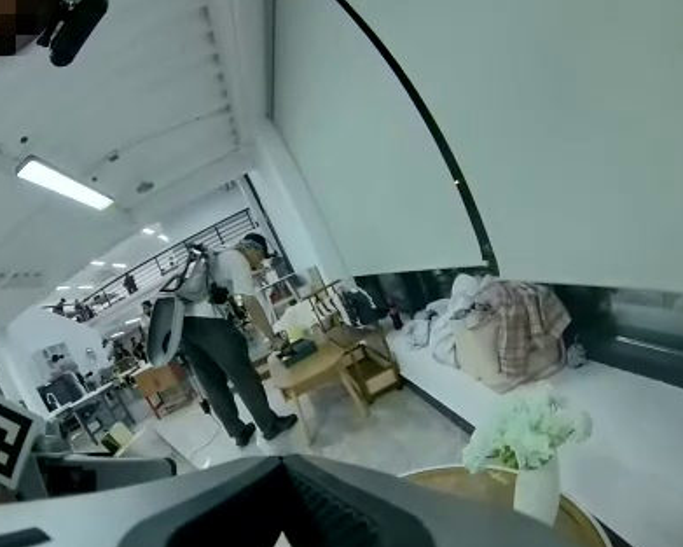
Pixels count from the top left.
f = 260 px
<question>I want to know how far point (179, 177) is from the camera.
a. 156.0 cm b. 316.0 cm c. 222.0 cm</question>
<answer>b</answer>
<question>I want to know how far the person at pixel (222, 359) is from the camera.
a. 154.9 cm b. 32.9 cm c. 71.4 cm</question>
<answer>a</answer>
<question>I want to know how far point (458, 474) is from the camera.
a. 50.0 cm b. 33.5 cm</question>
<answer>a</answer>
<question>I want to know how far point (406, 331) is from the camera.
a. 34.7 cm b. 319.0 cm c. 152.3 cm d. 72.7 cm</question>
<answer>c</answer>
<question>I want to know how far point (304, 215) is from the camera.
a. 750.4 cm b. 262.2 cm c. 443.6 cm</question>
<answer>b</answer>
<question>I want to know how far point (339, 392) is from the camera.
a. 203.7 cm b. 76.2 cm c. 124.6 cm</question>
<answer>a</answer>
